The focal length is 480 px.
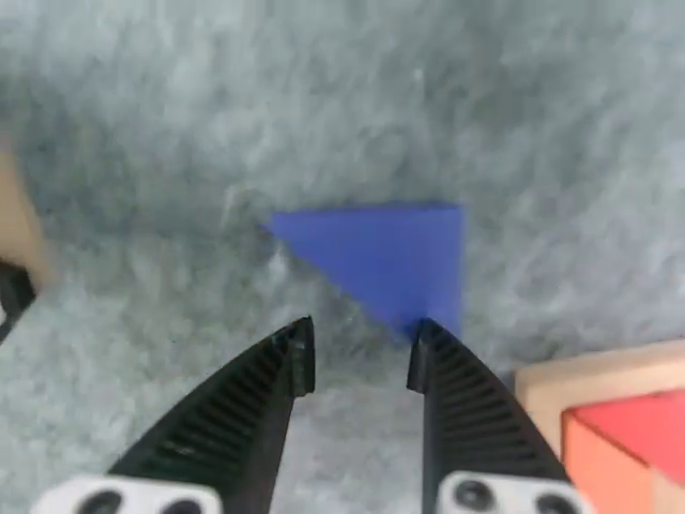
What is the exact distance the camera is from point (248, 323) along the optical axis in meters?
0.131

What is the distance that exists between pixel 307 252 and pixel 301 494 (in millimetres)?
80

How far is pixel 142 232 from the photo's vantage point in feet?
0.396

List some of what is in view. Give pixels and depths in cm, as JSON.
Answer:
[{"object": "dark-blue triangle", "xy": [391, 252], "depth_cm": 12.6}]

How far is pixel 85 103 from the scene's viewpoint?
0.362 ft

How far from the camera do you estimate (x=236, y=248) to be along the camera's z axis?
0.124 m

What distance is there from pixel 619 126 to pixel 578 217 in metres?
0.024

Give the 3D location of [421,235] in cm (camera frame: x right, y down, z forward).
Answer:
(1.8, -0.6, 12.5)

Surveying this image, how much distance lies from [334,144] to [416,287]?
4.4cm

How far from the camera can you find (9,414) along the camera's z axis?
136 mm

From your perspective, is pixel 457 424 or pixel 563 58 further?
pixel 563 58

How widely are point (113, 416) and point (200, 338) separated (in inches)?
1.41

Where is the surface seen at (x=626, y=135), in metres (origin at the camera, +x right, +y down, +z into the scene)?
(0.067, -0.030, 0.119)

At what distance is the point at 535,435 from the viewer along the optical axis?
8.8 cm

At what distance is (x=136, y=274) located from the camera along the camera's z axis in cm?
12.4

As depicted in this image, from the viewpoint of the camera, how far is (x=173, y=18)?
0.348 feet

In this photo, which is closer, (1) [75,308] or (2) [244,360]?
(2) [244,360]

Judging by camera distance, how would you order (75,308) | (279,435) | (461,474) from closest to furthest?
(461,474), (279,435), (75,308)
